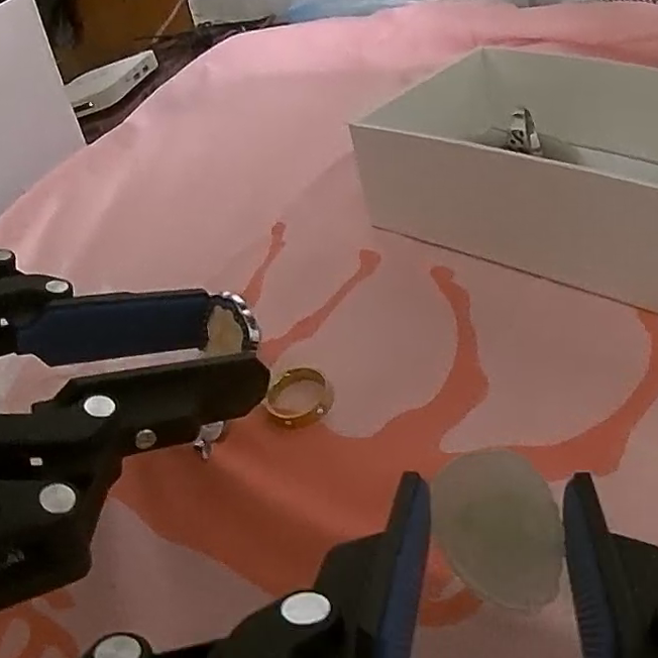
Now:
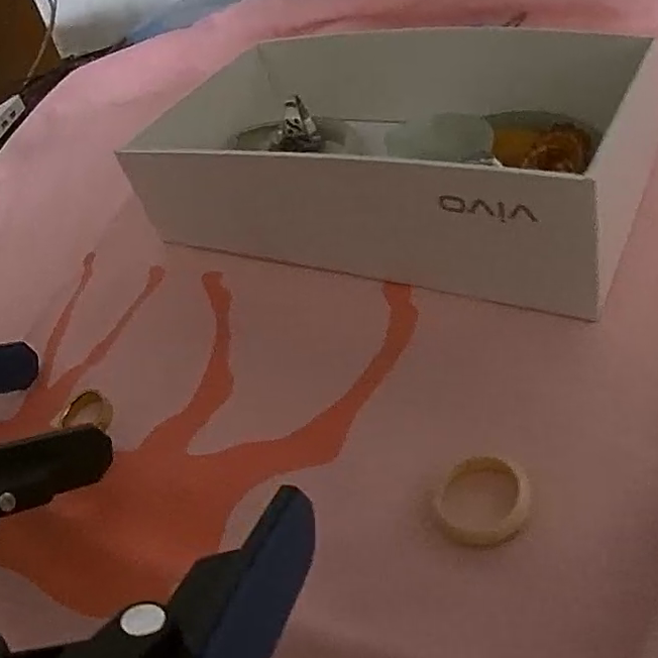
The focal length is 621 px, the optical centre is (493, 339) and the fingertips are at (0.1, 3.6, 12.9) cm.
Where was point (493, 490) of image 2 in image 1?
out of view
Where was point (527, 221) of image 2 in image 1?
out of view
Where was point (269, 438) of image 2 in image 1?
[538, 443]
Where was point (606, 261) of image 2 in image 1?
out of view
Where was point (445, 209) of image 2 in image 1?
out of view
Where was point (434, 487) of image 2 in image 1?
out of view
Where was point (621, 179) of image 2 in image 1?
out of view
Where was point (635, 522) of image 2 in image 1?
out of view
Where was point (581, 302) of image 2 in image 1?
out of view
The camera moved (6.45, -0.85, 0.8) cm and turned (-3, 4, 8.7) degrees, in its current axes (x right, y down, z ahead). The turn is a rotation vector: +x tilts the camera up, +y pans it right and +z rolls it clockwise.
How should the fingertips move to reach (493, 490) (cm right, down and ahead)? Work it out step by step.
Match in image 1: out of view, so can't triangulate
Depth ≈ 13.9 cm
Right of the camera = (x - centre x) * depth / focal length = (493 - 493) * 13.9 / 621 = 0.0 cm
Down from the camera = (y - centre y) * depth / focal length = (490 - 339) * 13.9 / 621 = 3.4 cm
Offset = (right, down, depth) - fingertips = (0.0, 3.4, 13.9) - (0.1, 3.6, 12.9) = (-0.1, -0.2, 1.0) cm
Between the fingers? maybe
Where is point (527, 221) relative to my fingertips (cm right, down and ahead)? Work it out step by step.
Match in image 1: out of view, so can't triangulate
Depth ≈ 15.1 cm
Right of the camera = (x - centre x) * depth / focal length = (527 - 493) * 15.1 / 621 = 0.8 cm
Down from the camera = (y - centre y) * depth / focal length = (221 - 339) * 15.1 / 621 = -2.9 cm
Offset = (right, down, depth) - fingertips = (0.8, -2.9, 15.1) - (0.1, 3.6, 12.9) = (0.7, -6.5, 2.2) cm
Between the fingers? no
